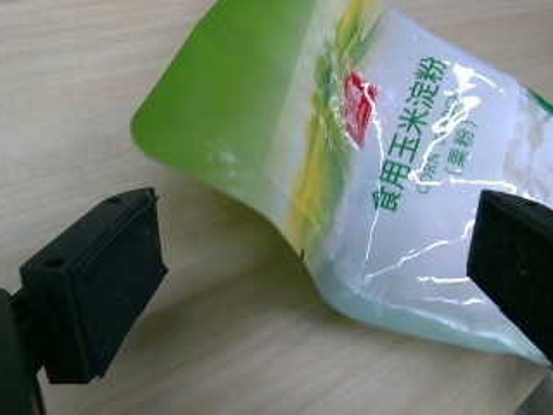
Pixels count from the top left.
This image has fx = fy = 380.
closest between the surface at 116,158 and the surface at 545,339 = the surface at 545,339
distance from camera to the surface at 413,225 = 5.7 in
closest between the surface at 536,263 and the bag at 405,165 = the surface at 536,263
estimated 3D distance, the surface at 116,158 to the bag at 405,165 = 4.3 in
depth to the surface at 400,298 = 5.5 in
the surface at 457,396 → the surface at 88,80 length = 7.4 in
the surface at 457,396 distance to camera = 5.9 in
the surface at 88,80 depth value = 5.4 in
